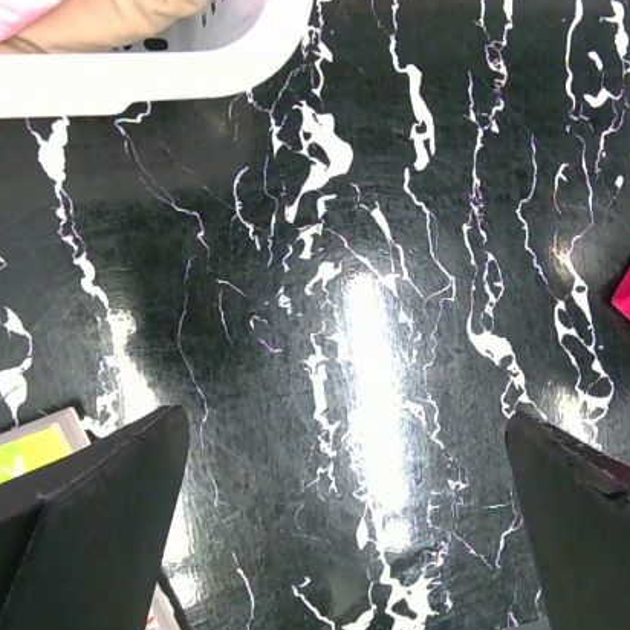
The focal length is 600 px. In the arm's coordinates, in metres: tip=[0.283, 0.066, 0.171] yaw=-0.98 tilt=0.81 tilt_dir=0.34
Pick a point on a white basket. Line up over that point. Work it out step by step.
White basket: at (233, 46)
Where the gripper would land: (272, 362)
Offset right in the picture ≈ -0.025 m
Offset up in the picture ≈ 0.112 m
Picture right, in the arm's axes = (cos(yaw), sin(yaw)) = (cos(-0.98), sin(-0.98)) = (0.557, -0.830)
Picture up, in the arm's axes = (-sin(yaw), cos(yaw)) = (0.830, 0.557)
Move = offset right * picture right + offset up * picture up = -0.025 * (0.557, -0.830) + 0.112 * (0.830, 0.557) = (0.079, 0.083) m
Goal = tip + move = (0.283, 0.066) + (0.079, 0.083) = (0.362, 0.149) m
Distance to move = sqrt(0.079^2 + 0.083^2) = 0.115 m
Lined up to begin with (within 0.02 m)? 0.115 >= 0.02, so no
